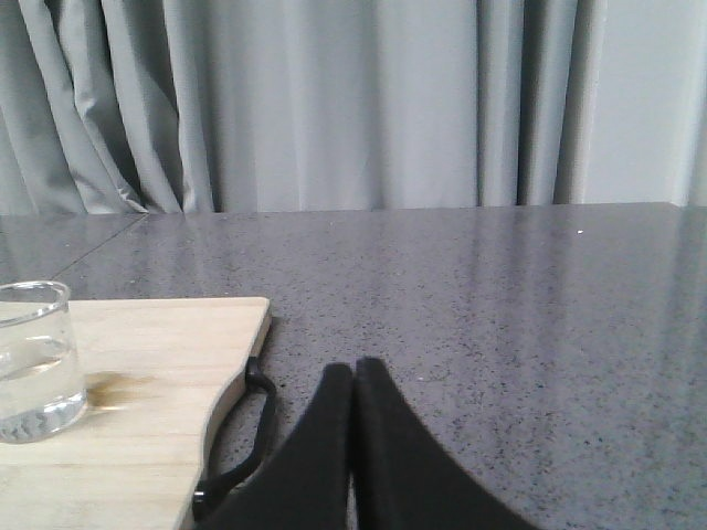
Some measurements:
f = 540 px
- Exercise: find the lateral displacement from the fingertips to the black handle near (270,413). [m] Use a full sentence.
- To line the gripper up with the black handle near (270,413), it needs to move 0.043 meters left.
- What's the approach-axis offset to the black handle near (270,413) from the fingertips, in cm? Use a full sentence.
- The axial distance from the jaws to the black handle near (270,413) is 12.9 centimeters.
